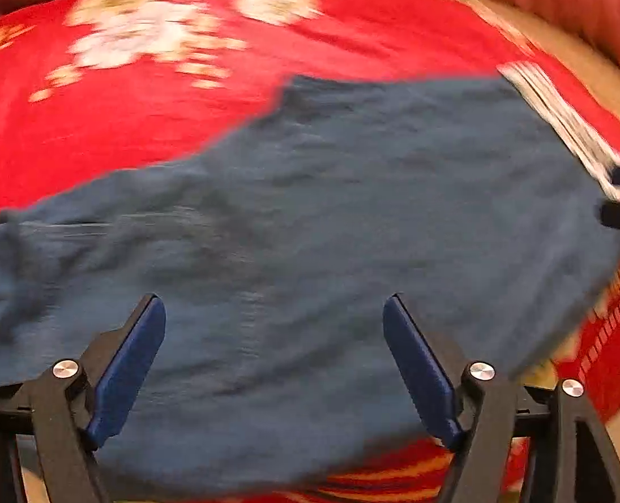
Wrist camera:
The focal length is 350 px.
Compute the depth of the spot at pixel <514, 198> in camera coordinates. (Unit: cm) Around 20.2 cm.
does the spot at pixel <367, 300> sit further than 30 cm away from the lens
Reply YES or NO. NO.
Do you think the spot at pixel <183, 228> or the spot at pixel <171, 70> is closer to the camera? The spot at pixel <183, 228>, it seems.
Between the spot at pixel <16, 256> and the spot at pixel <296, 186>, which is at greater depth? The spot at pixel <296, 186>, by depth.
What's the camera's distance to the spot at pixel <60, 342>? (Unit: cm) Maybe 11.8 cm.
